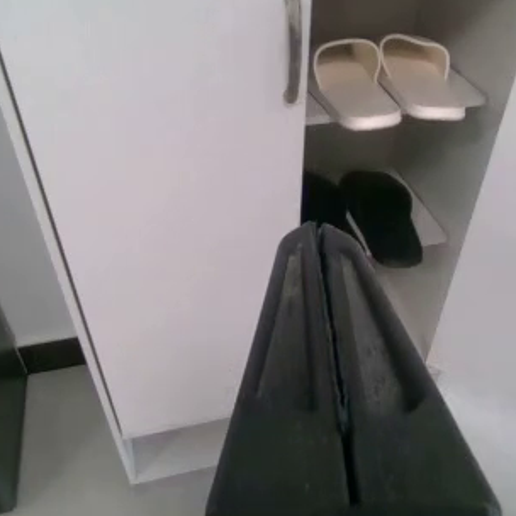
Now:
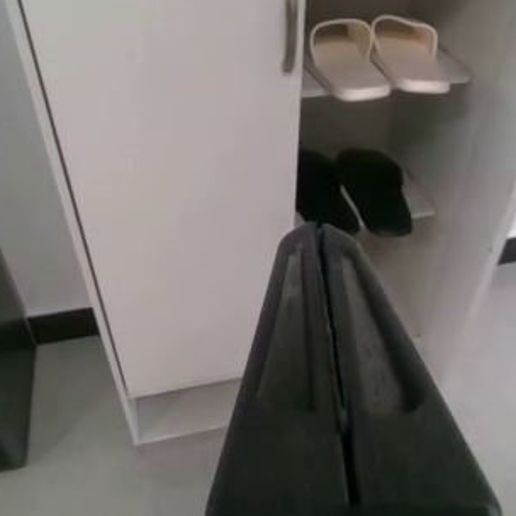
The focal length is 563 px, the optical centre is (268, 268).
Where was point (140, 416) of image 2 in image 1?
[135, 455]
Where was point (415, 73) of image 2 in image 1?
[426, 99]
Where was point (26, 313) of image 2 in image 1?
[16, 342]
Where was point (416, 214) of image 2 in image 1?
[427, 242]
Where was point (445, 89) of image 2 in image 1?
[460, 115]
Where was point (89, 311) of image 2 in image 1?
[75, 341]
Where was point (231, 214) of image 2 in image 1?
[231, 251]
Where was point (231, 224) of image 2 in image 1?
[231, 261]
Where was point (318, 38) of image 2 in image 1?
[321, 59]
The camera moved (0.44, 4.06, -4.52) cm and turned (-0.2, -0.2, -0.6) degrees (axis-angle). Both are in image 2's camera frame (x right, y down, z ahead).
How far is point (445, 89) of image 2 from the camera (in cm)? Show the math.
Match in image 1: (460, 115)
Lens distortion: small
With the camera's turn undone = (460, 115) rotated by (0.2, 0.2, 0.6) degrees = (464, 115)
Parallax in y = 115 - 89 = 26 px
Pixels from centre = 115 - 268 = -153 px
Depth = (focal length * move down - pixels from centre * move ahead) / parallax = (563 * 4.06 - (-153) * (-4.52)) / 26 = (2285.78 - 691.56) / 26 = 1594.22 / 26 = 61.3 cm
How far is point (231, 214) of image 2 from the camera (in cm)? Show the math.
Match in image 1: (231, 251)
Lens distortion: small
With the camera's turn undone = (231, 251) rotated by (0.2, 0.2, 0.6) degrees = (233, 249)
Parallax in y = 249 - 214 = 35 px
Pixels from centre = 249 - 268 = -19 px
Depth = (focal length * move down - pixels from centre * move ahead) / parallax = (563 * 4.06 - (-19) * (-4.52)) / 35 = (2285.78 - 85.88) / 35 = 2199.9 / 35 = 62.9 cm
